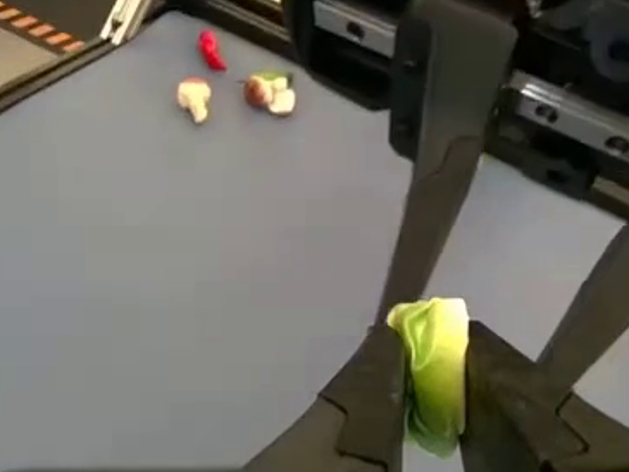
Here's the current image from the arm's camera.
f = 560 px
From the viewpoint of this photo, point 393,181 is 0.483 m away.
Given point 307,376 and point 345,293, the farther one from the lens is point 345,293.
Point 259,155 appears at a camera distance of 0.460 m.
The depth of point 605,286 is 0.112 m.
Ranking point 169,198 and point 548,16 by depth, the farther comes out as point 169,198.
